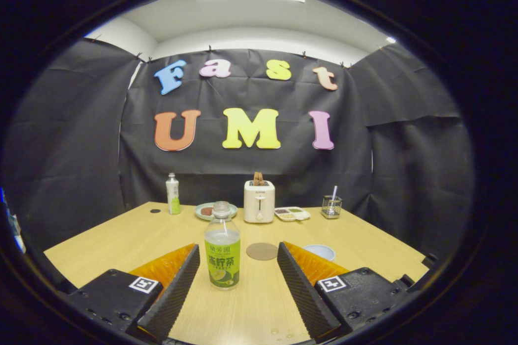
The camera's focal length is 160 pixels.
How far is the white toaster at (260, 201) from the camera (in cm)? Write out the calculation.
Physical size ≈ 11.8 cm
Edge pixels: (244, 201), (274, 201)
Size in pixels = 274 - 244 = 30 px
Depth = focal length * physical size / size in pixels = 160 * 11.8 / 30 = 62.9 cm
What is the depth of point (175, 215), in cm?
65.8
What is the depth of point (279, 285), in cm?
25.2
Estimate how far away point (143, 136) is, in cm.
82.2
